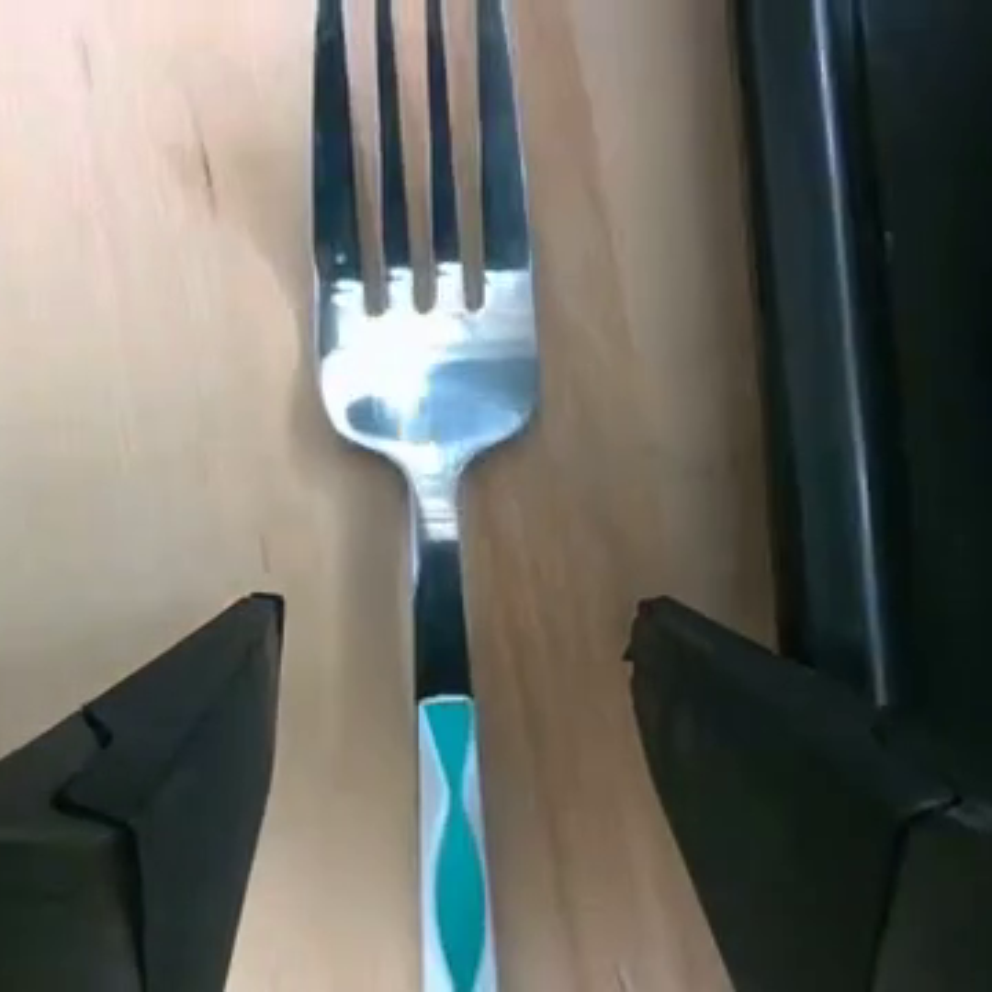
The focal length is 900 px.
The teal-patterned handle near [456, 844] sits 0.9 inches from the gripper's fingertips.
